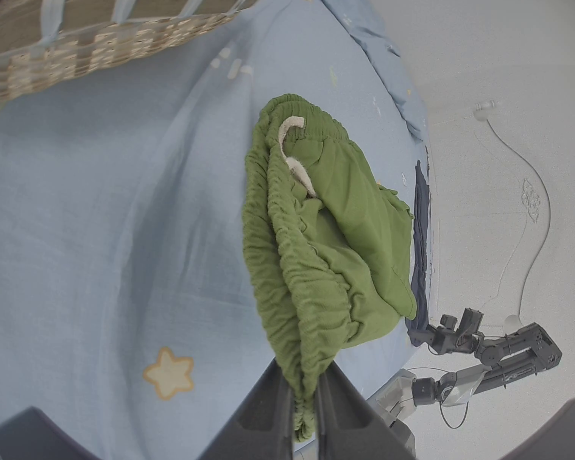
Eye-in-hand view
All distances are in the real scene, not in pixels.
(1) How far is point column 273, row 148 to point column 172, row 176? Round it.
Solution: My estimate is 7 cm.
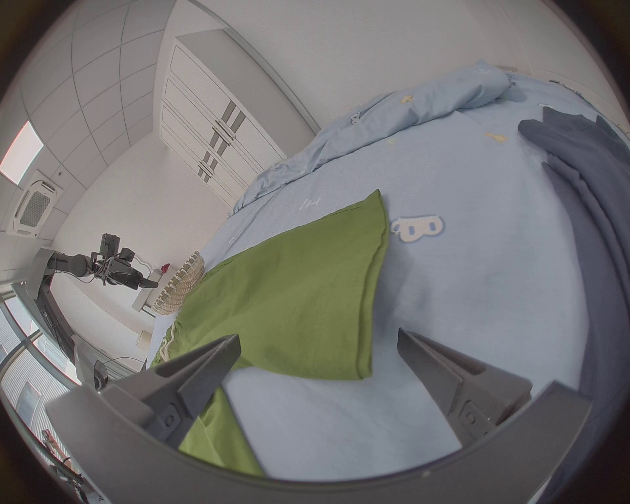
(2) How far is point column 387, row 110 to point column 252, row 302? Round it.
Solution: My estimate is 52 cm.
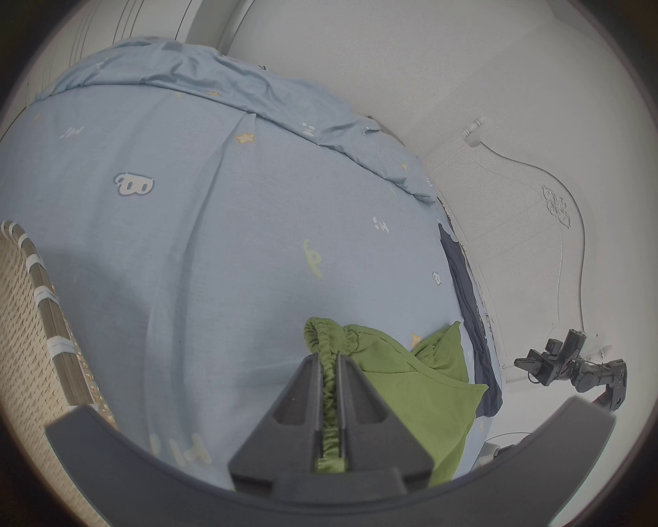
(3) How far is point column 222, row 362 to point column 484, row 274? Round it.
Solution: My estimate is 106 cm.
